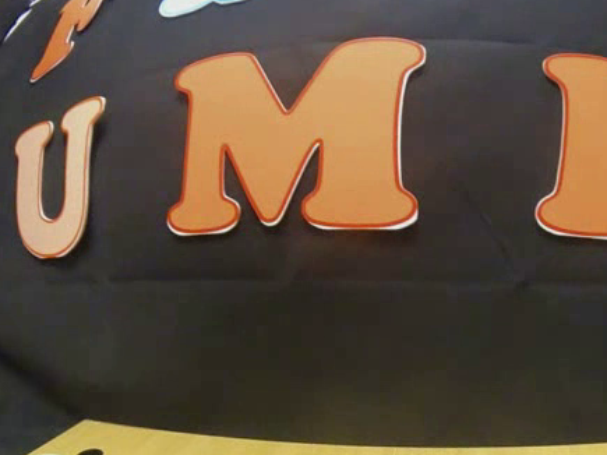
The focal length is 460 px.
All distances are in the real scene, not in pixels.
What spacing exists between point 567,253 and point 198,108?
0.58 meters

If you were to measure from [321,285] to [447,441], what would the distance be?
0.33m

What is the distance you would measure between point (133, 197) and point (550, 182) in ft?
2.02

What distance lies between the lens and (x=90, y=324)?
0.73 metres

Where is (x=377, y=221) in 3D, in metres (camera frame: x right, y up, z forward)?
(0.096, 0.010, 0.587)

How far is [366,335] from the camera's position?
60.0cm

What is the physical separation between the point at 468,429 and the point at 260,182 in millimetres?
509

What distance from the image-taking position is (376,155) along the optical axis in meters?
0.59

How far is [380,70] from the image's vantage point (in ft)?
1.96

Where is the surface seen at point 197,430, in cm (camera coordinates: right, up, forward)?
(-20.6, -37.2, 69.3)

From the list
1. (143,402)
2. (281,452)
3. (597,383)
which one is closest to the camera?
(597,383)

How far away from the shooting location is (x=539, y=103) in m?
0.54

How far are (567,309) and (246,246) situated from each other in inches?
18.16

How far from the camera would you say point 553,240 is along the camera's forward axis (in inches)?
20.84

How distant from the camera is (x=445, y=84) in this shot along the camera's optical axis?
0.58 meters

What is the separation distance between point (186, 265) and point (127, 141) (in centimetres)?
26.3

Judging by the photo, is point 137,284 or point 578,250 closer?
point 578,250

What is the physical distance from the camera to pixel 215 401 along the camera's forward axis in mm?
675

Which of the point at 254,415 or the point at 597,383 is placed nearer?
the point at 597,383

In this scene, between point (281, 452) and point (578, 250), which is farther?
point (281, 452)

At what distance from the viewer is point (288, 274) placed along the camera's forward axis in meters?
0.63

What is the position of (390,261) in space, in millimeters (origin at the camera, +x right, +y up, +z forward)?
(115, -51, 587)

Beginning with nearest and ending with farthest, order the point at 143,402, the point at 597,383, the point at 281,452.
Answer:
the point at 597,383, the point at 281,452, the point at 143,402
